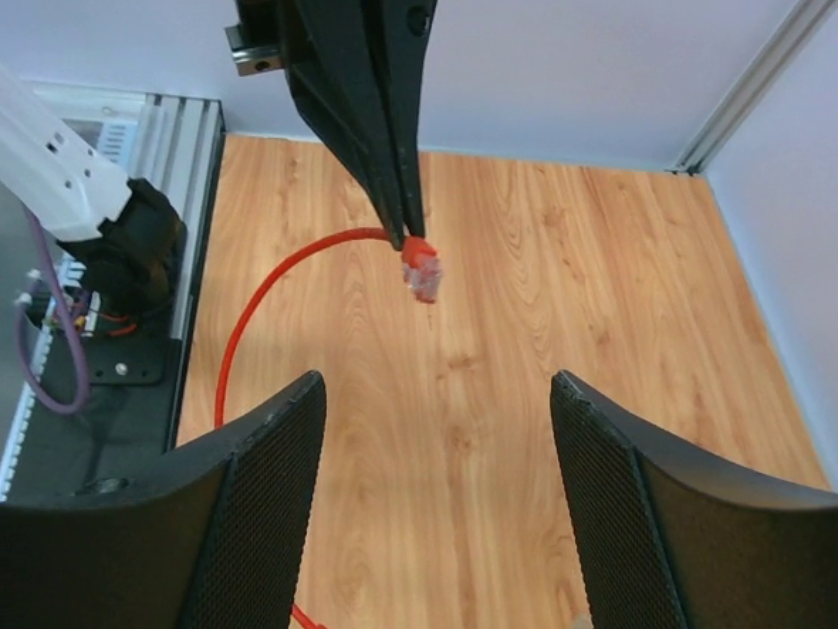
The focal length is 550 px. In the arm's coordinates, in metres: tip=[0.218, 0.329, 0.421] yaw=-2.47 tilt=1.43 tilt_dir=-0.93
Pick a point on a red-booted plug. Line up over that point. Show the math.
Red-booted plug: at (422, 263)
Going straight down, the gripper lands at: (345, 580)
Offset right in the picture: about -0.004 m
Offset up in the picture: about 0.050 m
Picture right, in the arm's axes = (cos(yaw), sin(yaw)) = (cos(-2.47), sin(-2.47)) = (-0.783, -0.622)
Picture up, in the arm's axes = (-sin(yaw), cos(yaw)) = (0.622, -0.783)
Move = offset right * picture right + offset up * picture up = -0.004 * (-0.783, -0.622) + 0.050 * (0.622, -0.783) = (0.034, -0.037) m
Target = tip + move = (0.218, 0.329) + (0.034, -0.037) = (0.252, 0.292) m
Length of the move = sqrt(0.034^2 + (-0.037)^2) = 0.050 m
Lined up already (within 0.02 m)? 0.050 >= 0.02, so no
